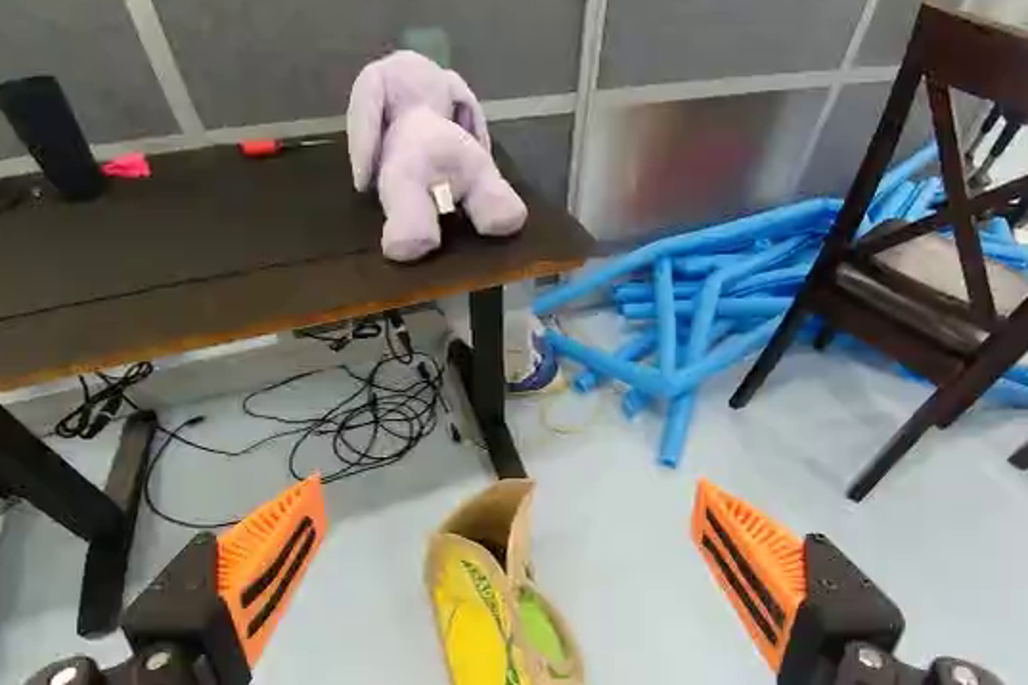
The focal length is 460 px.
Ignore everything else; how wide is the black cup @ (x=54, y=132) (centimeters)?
8.2 cm.
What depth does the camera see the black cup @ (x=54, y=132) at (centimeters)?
66.1 cm.
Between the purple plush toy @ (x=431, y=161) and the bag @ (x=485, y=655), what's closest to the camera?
The purple plush toy.
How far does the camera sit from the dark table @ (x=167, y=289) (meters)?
0.571 m.
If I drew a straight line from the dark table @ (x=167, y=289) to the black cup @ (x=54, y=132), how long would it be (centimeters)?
36.7 cm.
